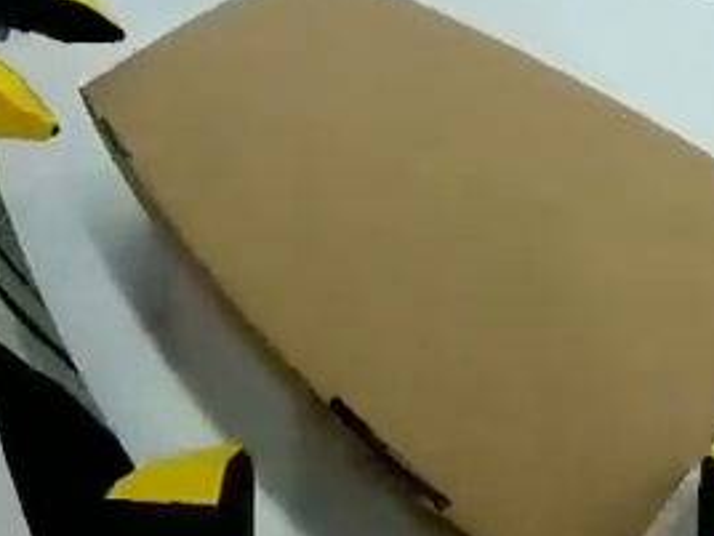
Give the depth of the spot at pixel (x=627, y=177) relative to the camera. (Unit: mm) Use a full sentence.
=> The camera sees the spot at pixel (x=627, y=177) at a depth of 168 millimetres.
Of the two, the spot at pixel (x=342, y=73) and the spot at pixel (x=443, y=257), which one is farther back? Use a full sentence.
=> In this photo, of the spot at pixel (x=342, y=73) and the spot at pixel (x=443, y=257), the more distant one is the spot at pixel (x=342, y=73).
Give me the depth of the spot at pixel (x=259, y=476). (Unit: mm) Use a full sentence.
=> The photo places the spot at pixel (x=259, y=476) at a depth of 227 millimetres.
